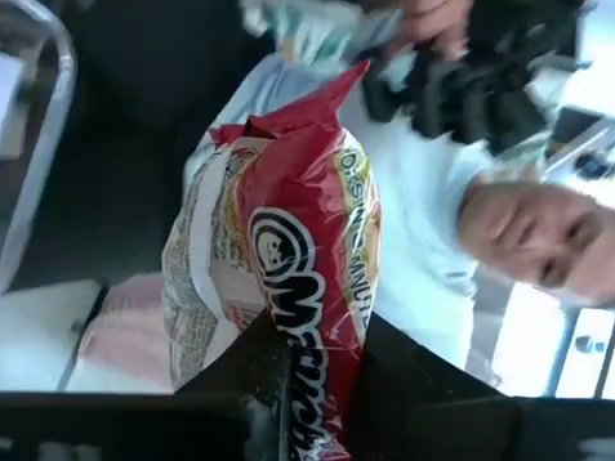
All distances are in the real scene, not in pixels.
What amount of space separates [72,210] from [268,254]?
531 millimetres

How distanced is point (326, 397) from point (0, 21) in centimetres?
25.6

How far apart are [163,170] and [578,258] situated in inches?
21.38

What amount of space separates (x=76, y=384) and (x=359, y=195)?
7.584 feet

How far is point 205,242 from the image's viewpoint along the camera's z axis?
3.99 inches

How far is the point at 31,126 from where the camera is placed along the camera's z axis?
207mm

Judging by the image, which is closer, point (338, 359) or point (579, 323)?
point (338, 359)

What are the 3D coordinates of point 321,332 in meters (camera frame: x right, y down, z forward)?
(0.002, 0.019, 0.076)

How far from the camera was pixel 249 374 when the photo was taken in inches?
2.48

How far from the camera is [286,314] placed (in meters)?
0.076

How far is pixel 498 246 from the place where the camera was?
529mm

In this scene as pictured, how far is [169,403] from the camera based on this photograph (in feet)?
0.112

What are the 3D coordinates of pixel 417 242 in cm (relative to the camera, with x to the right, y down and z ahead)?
(14.2, 1.6, 56.1)

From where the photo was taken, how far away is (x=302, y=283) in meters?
0.074

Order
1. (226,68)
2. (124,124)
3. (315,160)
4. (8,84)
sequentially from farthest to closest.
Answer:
(226,68) > (124,124) > (8,84) > (315,160)

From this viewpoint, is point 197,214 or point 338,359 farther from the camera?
point 197,214

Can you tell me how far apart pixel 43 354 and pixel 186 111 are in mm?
1588

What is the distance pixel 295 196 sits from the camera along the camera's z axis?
69mm

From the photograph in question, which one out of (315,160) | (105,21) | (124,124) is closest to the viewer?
(315,160)

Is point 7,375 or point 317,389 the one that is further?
point 7,375

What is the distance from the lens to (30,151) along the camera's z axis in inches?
8.12

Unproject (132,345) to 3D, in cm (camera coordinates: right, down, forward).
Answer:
(-79.9, 52.6, 182.7)

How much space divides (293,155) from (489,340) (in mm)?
2186
